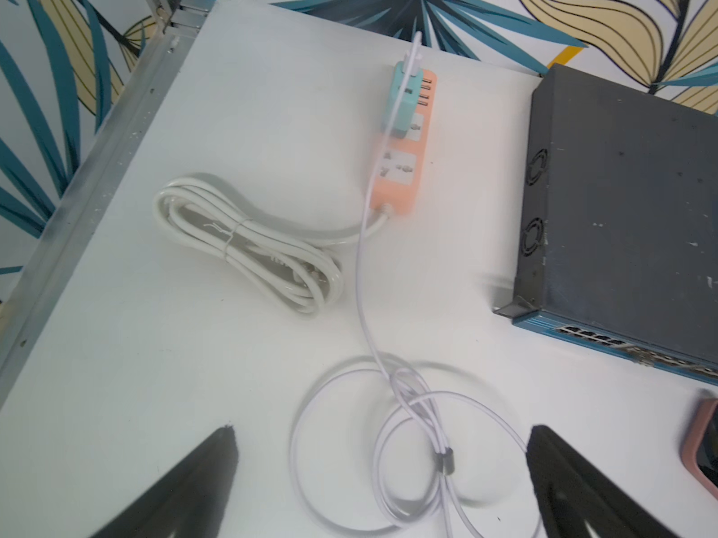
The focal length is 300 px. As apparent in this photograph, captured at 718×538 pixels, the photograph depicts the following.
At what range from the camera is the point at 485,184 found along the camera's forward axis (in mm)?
324

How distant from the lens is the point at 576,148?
294mm

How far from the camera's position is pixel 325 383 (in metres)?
0.252

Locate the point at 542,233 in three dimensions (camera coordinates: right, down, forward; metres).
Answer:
(0.169, -0.031, 0.265)

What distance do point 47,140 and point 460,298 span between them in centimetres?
42.6

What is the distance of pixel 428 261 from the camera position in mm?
292

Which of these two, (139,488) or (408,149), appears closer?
(139,488)

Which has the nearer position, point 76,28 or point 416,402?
point 416,402

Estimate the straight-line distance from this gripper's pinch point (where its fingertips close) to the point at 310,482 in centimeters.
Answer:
17.4

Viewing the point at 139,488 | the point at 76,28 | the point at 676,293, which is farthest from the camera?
the point at 76,28

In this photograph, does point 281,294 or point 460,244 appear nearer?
point 281,294

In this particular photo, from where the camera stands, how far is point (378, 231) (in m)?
0.298

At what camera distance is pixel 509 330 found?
10.80 inches

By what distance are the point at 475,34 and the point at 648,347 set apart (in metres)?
0.362

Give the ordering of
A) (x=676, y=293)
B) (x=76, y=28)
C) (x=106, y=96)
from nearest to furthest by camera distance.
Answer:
(x=676, y=293) → (x=76, y=28) → (x=106, y=96)

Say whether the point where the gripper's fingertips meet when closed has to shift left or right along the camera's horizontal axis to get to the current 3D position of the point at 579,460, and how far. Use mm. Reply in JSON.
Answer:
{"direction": "right", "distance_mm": 49}

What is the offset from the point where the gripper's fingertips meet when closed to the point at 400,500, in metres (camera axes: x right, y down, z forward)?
(0.025, 0.116, 0.135)

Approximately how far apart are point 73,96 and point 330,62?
10.58 inches

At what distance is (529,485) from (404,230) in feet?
0.760

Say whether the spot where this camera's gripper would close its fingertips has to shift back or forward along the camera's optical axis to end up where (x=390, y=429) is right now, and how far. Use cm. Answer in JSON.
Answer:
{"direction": "forward", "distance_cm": 14.9}

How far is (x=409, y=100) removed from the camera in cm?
25.1

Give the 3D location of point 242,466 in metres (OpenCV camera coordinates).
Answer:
(-0.086, 0.138, 0.232)

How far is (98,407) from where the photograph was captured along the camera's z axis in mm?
240

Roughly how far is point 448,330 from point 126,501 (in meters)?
0.268

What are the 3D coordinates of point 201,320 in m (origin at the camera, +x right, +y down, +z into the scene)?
(-0.130, 0.040, 0.263)

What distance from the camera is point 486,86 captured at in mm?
368
